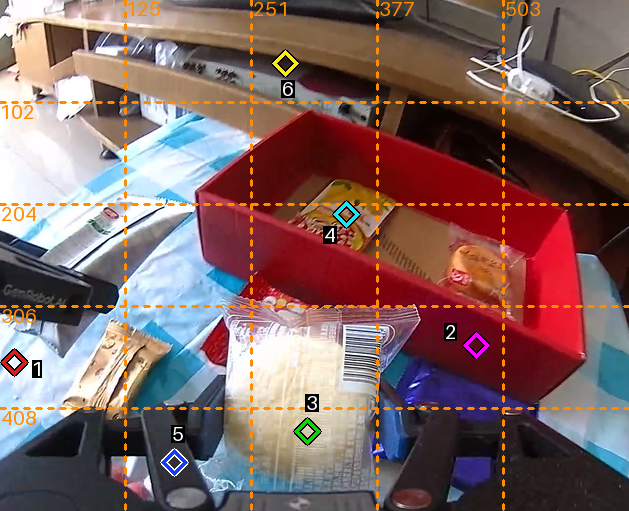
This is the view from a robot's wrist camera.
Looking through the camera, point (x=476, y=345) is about 22.6 cm away.
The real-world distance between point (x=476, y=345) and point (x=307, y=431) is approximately 15.9 cm.
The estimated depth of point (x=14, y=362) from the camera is 20.9 cm.
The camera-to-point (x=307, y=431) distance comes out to 10.8 cm.
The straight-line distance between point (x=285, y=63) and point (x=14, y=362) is 48.0 cm.
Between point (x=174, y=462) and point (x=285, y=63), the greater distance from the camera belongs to point (x=285, y=63).
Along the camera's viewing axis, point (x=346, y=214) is 34.2 cm out.
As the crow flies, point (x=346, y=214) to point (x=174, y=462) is 29.6 cm.
